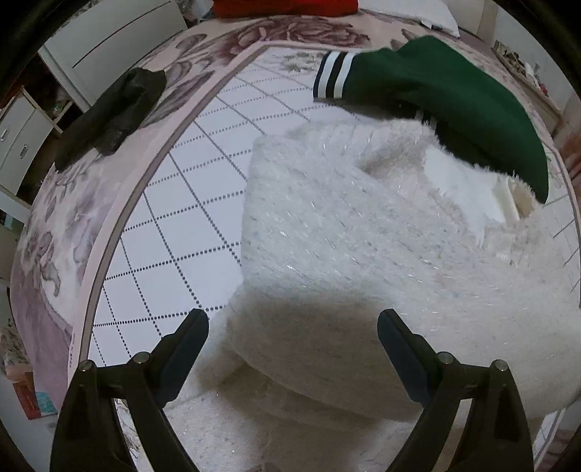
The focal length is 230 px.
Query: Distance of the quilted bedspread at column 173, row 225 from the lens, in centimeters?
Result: 21.9cm.
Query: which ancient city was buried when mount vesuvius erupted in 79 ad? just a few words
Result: pompeii, along with herculaneum
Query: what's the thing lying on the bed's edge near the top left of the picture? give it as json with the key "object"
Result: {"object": "black cloth"}
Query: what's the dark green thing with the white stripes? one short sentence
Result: it looks like a piece of clothing.
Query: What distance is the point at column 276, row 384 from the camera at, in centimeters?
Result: 15.1cm.
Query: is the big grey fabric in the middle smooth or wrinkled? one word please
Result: wrinkled
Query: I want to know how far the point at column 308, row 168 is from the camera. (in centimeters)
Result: 18.6cm.
